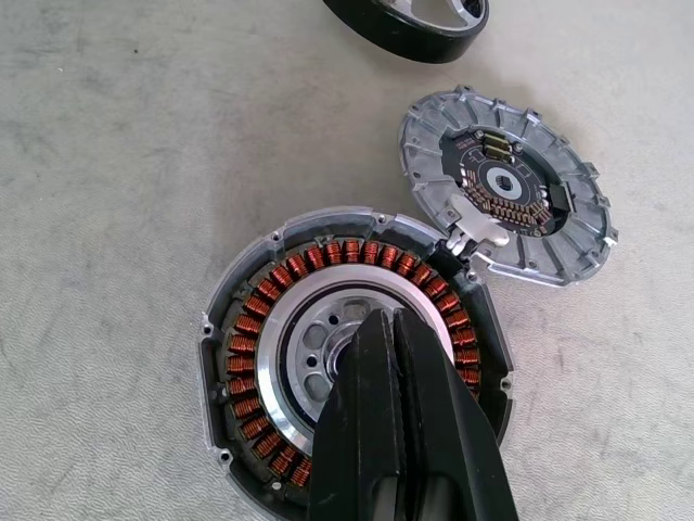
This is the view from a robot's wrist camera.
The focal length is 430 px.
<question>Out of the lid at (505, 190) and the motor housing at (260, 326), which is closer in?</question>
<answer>The motor housing.</answer>
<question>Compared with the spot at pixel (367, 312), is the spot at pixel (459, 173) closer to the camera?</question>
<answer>No.</answer>
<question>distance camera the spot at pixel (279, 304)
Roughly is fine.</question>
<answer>12 centimeters.</answer>
